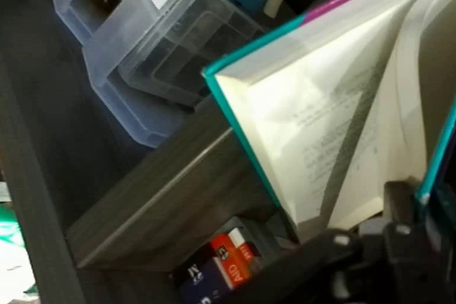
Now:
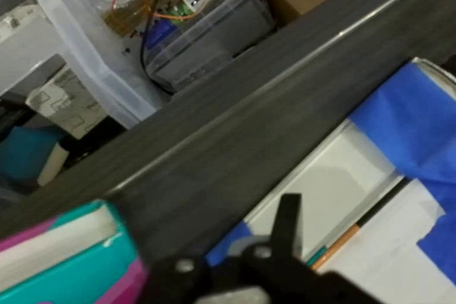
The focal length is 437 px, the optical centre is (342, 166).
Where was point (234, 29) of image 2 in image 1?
out of view
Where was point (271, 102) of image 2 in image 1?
out of view
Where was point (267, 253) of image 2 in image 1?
on the gripper
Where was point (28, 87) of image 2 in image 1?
out of view
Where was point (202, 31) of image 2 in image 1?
out of view
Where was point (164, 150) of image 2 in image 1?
out of view
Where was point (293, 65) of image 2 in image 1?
out of view
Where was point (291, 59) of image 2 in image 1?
out of view
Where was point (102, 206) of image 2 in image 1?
out of view
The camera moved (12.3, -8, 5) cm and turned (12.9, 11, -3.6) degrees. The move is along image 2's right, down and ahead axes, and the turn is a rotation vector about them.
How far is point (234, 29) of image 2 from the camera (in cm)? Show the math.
In image 1: out of view, so can't triangulate
Estimated depth ≈ 41.6 cm
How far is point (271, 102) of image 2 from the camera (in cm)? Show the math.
In image 1: out of view, so can't triangulate
Estimated depth ≈ 19.9 cm
